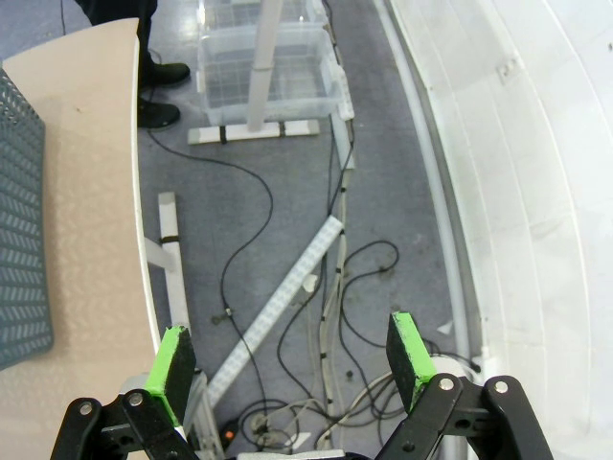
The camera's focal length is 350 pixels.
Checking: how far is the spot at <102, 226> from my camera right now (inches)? I'd estimate 12.5 in.
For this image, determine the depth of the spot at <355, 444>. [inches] 46.1 in.
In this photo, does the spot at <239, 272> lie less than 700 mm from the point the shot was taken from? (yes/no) no
